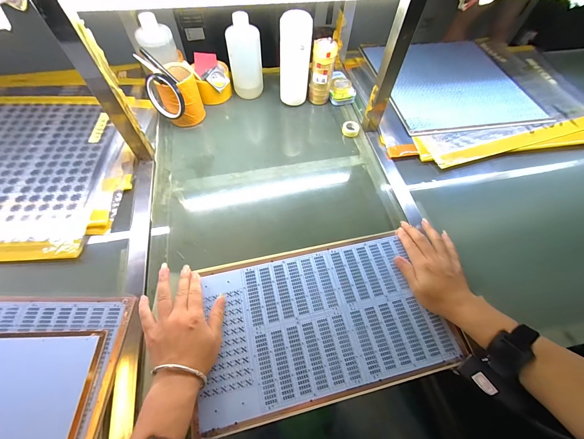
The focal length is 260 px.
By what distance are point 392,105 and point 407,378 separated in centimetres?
56.0

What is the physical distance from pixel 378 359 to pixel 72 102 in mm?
814

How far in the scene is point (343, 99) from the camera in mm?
632

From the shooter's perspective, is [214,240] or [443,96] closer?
[214,240]

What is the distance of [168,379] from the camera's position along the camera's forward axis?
1.010 feet

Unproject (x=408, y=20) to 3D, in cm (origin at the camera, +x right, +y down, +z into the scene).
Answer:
(18.2, -31.1, 41.0)

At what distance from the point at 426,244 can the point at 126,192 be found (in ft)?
1.789

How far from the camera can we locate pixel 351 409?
1.482ft

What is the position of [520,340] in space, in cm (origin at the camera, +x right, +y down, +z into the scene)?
(28.5, 15.0, 32.5)

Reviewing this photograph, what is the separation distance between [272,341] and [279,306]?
0.166 feet

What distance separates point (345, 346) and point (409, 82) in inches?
26.06

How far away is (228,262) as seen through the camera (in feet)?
1.488

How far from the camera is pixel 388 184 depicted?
53.3 cm

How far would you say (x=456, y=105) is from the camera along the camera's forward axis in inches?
24.49

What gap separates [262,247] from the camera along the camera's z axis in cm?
47.2

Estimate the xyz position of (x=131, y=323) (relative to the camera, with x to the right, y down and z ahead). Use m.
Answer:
(-0.236, 0.153, 0.383)

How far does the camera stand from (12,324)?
37.3 centimetres

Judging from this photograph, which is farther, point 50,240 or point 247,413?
point 50,240

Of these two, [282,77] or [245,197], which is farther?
[282,77]

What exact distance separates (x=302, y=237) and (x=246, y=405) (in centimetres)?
26.5

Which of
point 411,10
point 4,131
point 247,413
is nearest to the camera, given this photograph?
point 247,413

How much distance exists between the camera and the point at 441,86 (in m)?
0.660

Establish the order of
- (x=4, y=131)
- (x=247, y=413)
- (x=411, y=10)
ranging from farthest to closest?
(x=4, y=131), (x=411, y=10), (x=247, y=413)
